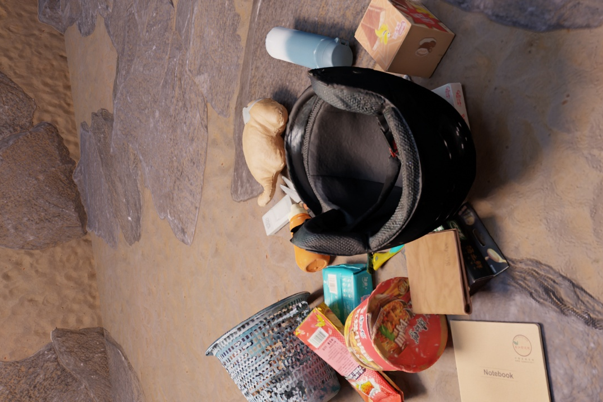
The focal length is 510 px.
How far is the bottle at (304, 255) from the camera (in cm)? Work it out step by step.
Opposite edges: (291, 207), (321, 269)
True size across the line of sight ≈ 13.7 cm
Apparent size = √((321 − 291)² + (269 − 207)²) = 69 px
Depth = focal length × true size / apparent size = 510 × 13.7 / 69 = 101.3 cm
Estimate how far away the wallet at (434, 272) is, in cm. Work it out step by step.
Opposite edges: (431, 232), (443, 314)
True size across the line of sight ≈ 11.5 cm
Apparent size = √((443 − 431)² + (314 − 232)²) = 83 px
Depth = focal length × true size / apparent size = 510 × 11.5 / 83 = 70.7 cm
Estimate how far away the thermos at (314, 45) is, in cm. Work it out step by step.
Opposite edges: (265, 42), (353, 59)
True size across the line of sight ≈ 16.8 cm
Apparent size = √((353 − 265)² + (59 − 42)²) = 90 px
Depth = focal length × true size / apparent size = 510 × 16.8 / 90 = 95.2 cm
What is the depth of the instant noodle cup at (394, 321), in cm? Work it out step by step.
Opposite edges: (363, 300), (430, 366)
True size across the line of sight ≈ 14.4 cm
Apparent size = √((430 − 363)² + (366 − 300)²) = 94 px
Depth = focal length × true size / apparent size = 510 × 14.4 / 94 = 78.1 cm
